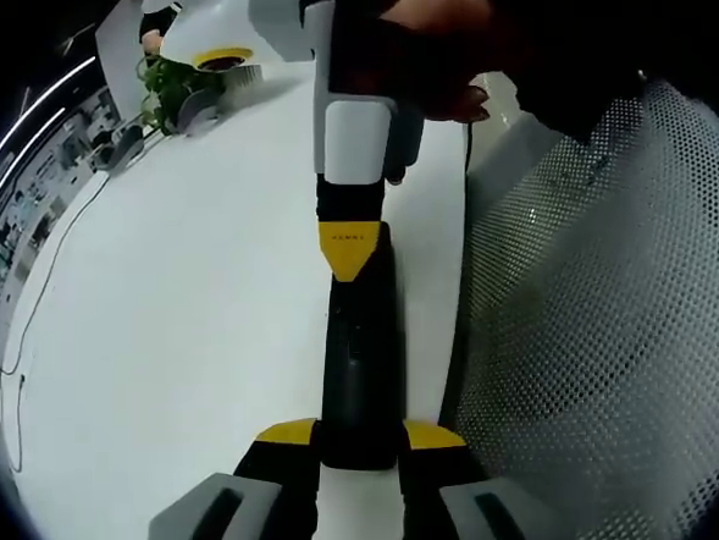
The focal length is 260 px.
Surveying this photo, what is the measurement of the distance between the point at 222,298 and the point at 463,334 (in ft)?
0.534

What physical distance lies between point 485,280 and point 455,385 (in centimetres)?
7.1

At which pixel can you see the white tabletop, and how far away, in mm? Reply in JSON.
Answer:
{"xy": [178, 334], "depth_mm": 150}

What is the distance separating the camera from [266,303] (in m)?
0.161

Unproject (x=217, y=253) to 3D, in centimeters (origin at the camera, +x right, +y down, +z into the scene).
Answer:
(-11.6, -1.6, 19.0)

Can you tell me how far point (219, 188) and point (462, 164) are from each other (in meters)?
0.263

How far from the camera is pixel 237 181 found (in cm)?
24.8

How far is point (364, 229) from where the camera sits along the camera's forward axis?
0.109 m

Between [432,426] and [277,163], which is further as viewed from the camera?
[277,163]

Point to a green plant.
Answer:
(178,82)

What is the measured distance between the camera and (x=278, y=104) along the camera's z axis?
0.403 metres

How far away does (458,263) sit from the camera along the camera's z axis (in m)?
0.171

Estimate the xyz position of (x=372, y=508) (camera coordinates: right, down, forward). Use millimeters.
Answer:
(7, 120, 89)

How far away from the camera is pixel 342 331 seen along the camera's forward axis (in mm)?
130

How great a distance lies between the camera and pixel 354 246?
0.115m

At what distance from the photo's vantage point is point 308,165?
0.251 metres

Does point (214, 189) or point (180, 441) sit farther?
point (214, 189)

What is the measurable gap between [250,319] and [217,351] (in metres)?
0.031

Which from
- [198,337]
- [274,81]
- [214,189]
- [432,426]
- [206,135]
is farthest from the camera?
[274,81]
